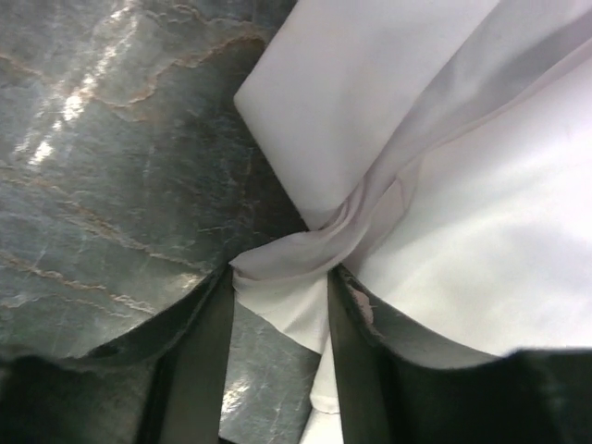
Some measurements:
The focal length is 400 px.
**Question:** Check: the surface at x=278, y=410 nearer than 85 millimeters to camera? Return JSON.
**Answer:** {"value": false}

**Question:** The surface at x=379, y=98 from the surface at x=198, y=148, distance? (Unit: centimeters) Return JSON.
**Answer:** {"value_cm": 6.1}

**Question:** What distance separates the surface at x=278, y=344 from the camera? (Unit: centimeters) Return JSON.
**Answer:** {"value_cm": 17.1}

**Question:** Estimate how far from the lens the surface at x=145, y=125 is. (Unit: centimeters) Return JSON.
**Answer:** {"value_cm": 12.2}

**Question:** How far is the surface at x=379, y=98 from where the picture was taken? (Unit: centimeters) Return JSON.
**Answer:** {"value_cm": 13.0}

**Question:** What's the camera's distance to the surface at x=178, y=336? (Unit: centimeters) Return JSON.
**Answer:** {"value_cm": 8.1}

